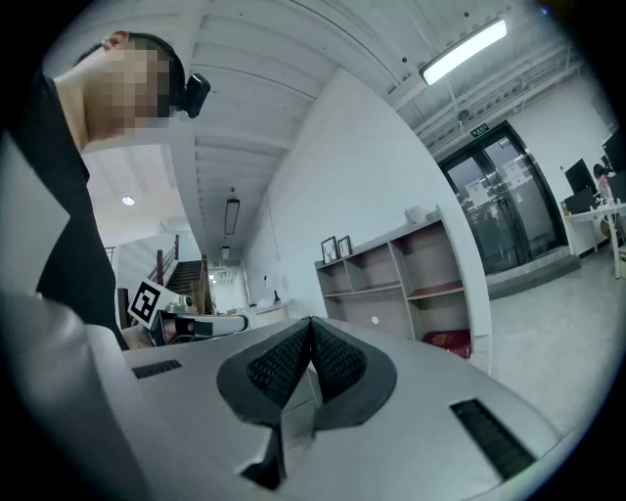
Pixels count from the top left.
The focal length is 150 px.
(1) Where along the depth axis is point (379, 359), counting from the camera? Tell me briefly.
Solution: 0.06 m, roughly.
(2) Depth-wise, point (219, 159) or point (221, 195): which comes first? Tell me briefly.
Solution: Pretty sure it's point (219, 159).
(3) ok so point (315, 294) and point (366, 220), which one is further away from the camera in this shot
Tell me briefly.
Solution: Farther: point (315, 294)
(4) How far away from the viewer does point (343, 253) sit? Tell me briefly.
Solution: About 1.03 m from the camera.
